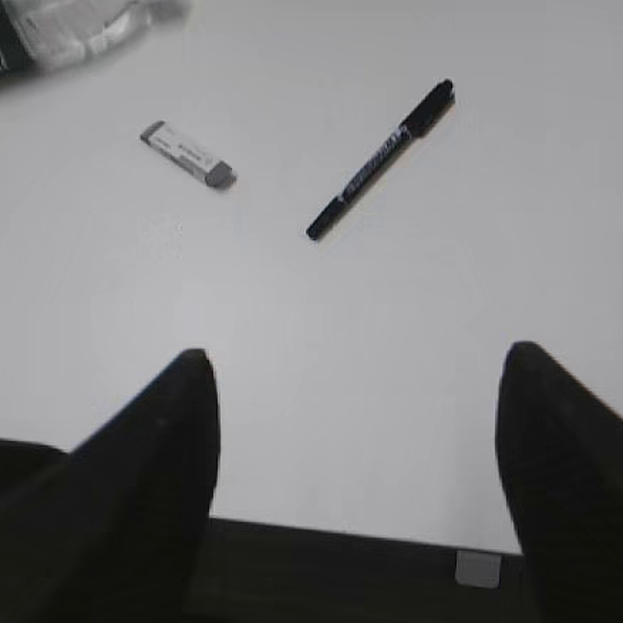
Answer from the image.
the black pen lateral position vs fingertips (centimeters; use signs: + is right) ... 3.9
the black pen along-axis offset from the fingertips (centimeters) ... 31.4
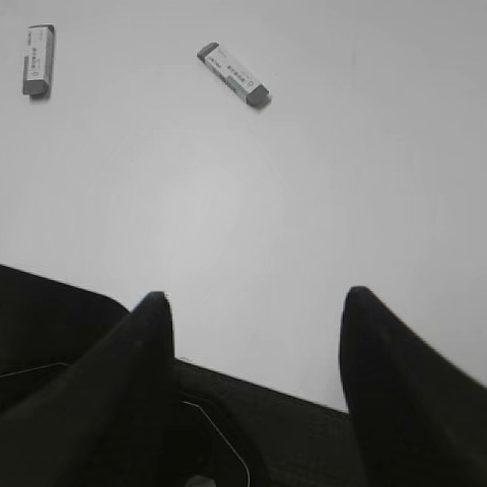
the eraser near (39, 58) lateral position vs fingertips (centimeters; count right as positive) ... -15.2
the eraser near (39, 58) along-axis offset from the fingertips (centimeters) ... 28.4
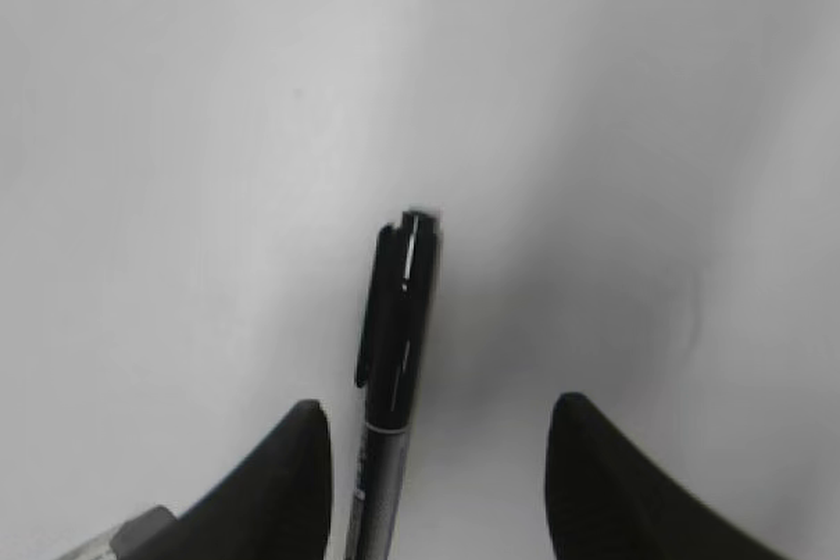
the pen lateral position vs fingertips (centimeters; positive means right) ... -0.7
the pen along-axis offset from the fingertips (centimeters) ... 3.8
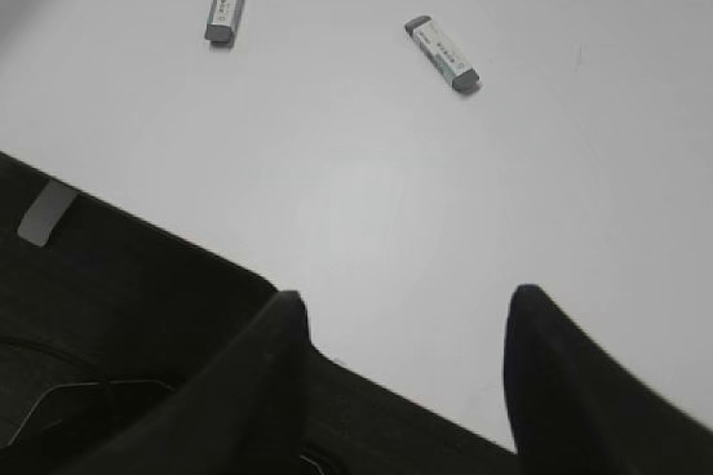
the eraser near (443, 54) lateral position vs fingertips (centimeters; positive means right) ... 2.7
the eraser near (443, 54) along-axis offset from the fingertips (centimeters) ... 29.6
